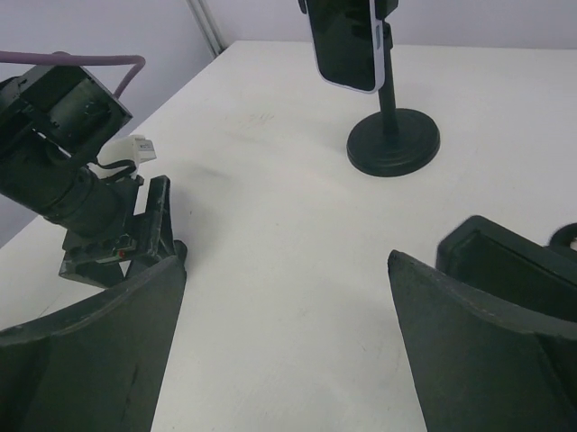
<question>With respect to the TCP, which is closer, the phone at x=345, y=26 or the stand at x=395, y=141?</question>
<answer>phone</answer>
